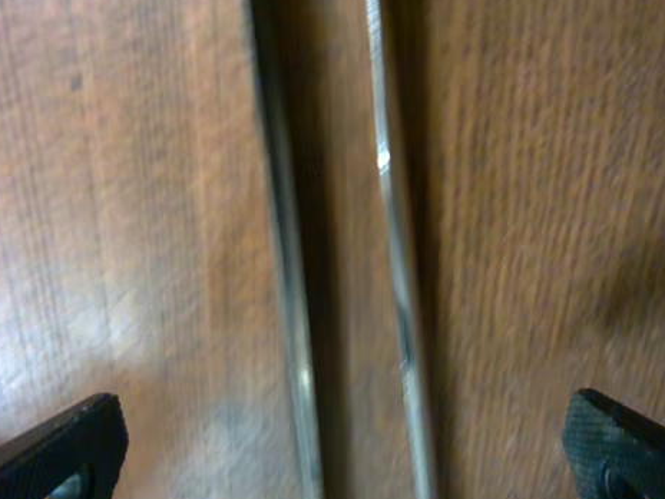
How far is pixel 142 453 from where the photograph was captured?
0.429 ft

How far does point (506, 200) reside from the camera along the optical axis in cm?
9.7

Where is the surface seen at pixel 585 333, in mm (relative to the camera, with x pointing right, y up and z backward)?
(59, -20, -106)

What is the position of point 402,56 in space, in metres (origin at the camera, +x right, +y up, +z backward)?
(0.013, 0.037, -0.089)

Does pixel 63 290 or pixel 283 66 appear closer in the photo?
pixel 283 66

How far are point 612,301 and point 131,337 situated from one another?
0.12 meters

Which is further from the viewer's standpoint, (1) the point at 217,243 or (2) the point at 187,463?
(2) the point at 187,463

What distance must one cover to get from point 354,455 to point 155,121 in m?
0.10

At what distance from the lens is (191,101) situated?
3.76 inches

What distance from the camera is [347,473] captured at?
0.13 m

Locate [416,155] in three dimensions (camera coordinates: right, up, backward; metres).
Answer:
(0.017, 0.019, -0.096)

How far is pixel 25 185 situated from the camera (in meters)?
0.10

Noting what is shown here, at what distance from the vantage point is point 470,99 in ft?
0.30

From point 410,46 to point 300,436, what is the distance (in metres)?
0.10

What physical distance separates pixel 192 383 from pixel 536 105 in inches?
4.07

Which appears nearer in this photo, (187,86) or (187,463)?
(187,86)

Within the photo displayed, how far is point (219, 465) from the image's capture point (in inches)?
5.11

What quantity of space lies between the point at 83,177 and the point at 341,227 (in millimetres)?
58

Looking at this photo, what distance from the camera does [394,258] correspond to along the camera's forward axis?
4.08 inches

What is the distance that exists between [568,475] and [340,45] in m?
0.12

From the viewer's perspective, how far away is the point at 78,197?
10.5 cm
